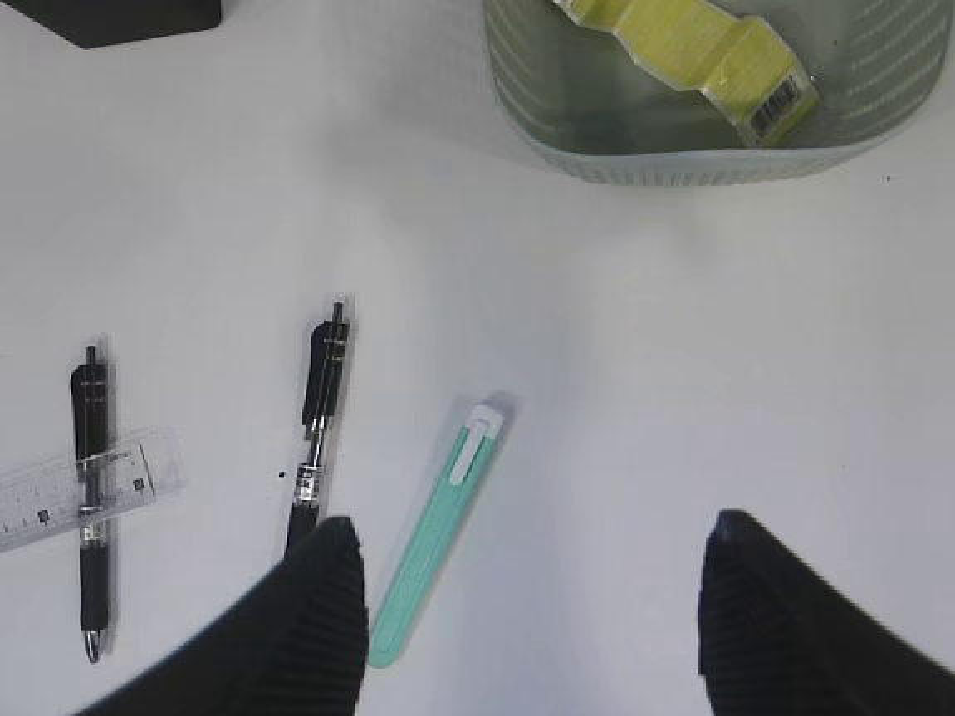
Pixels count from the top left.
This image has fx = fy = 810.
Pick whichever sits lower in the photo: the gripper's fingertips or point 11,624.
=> point 11,624
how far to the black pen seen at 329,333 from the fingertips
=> 26.4 centimetres
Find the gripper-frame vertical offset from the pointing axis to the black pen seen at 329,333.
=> down by 6.4 centimetres
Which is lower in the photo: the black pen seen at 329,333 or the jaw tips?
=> the jaw tips
